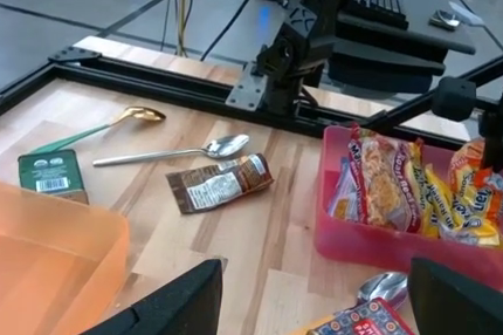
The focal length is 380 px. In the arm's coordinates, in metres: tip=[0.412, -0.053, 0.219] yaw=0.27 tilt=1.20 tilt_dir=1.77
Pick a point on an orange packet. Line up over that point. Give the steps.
Orange packet: at (470, 179)
Going straight down, the gripper lands: below the picture
Error right in the picture ≈ 0.232 m
Error up in the picture ≈ 0.275 m
Picture right, in the arm's axes = (cos(yaw), sin(yaw)) = (cos(0.27), sin(0.27)) = (0.964, 0.267)
Picture up, in the arm's axes = (-sin(yaw), cos(yaw)) = (-0.267, 0.964)
Move = error right · picture right + error up · picture up = 0.232 · (0.964, 0.267) + 0.275 · (-0.267, 0.964) = (0.150, 0.327) m
Goal = tip + move = (0.412, -0.053) + (0.150, 0.327) = (0.562, 0.274) m
Distance to move = √(0.150² + 0.327²) = 0.360 m
Lined up before the move (within 0.02 m)? 0.360 ≥ 0.02, so no
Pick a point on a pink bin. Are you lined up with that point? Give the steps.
Pink bin: at (374, 246)
Going straight down, the gripper lands: below the picture
Error right in the picture ≈ 0.124 m
Error up in the picture ≈ 0.207 m
Picture right, in the arm's axes = (cos(yaw), sin(yaw)) = (cos(0.27), sin(0.27)) = (0.964, 0.267)
Picture up, in the arm's axes = (-sin(yaw), cos(yaw)) = (-0.267, 0.964)
Move = error right · picture right + error up · picture up = 0.124 · (0.964, 0.267) + 0.207 · (-0.267, 0.964) = (0.064, 0.233) m
Goal = tip + move = (0.412, -0.053) + (0.064, 0.233) = (0.476, 0.180) m
Distance to move = √(0.064² + 0.233²) = 0.242 m
Lined up (within 0.02 m)? 0.242 ≥ 0.02, so no
